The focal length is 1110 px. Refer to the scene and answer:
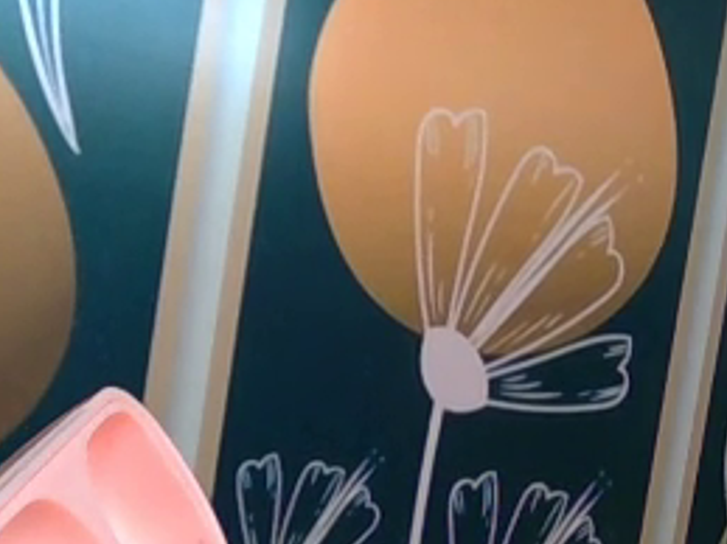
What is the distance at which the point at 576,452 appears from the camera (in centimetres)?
67.8

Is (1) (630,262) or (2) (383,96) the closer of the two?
(2) (383,96)

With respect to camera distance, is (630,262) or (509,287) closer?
(509,287)

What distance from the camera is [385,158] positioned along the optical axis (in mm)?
602

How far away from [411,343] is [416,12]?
0.175m

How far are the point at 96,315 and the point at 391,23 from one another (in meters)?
0.221

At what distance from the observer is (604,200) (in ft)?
2.256

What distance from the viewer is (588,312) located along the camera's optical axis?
681 mm

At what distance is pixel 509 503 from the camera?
25.58 inches

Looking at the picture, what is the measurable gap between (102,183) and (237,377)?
0.115 meters

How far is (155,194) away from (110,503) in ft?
1.485

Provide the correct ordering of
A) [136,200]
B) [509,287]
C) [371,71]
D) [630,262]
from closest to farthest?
[136,200]
[371,71]
[509,287]
[630,262]

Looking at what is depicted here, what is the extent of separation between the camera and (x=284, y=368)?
570 millimetres

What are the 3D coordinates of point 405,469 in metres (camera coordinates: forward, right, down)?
(0.610, 0.023, 0.110)

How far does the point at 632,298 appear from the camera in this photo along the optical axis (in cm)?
70.1

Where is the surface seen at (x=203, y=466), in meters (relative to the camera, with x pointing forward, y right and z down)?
(0.544, -0.080, 0.097)

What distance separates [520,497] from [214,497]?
0.200 meters

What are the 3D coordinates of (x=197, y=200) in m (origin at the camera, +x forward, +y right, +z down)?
(0.545, -0.080, -0.033)

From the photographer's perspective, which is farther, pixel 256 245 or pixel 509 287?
pixel 509 287

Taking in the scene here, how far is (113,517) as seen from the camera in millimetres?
91

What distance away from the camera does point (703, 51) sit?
0.730 meters

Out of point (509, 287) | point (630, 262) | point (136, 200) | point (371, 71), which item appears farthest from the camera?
point (630, 262)

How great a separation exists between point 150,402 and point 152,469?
446mm
